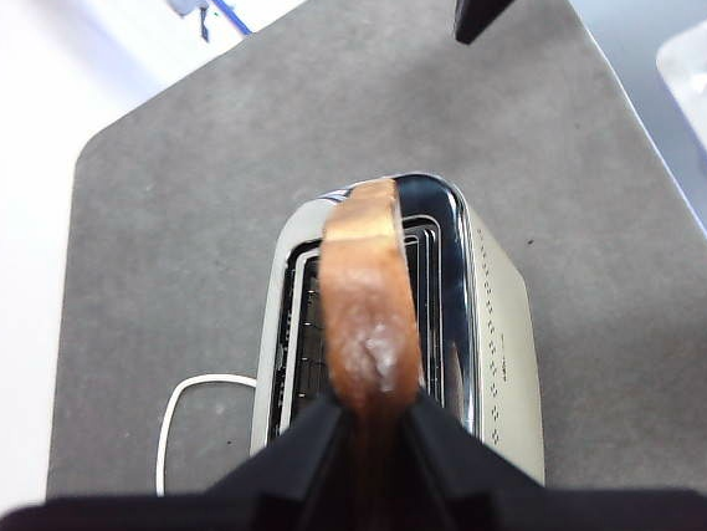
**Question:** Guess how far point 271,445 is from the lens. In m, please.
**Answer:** The camera is 0.09m from point 271,445.

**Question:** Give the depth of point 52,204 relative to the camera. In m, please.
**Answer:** Around 0.91m.

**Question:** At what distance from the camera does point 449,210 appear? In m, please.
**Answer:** About 0.36m from the camera.

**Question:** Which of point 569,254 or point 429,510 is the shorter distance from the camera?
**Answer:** It's point 429,510.

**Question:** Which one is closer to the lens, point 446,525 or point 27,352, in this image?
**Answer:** Point 446,525 is nearer the lens.

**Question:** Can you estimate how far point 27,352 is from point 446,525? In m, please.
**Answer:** I'd say 0.83m.

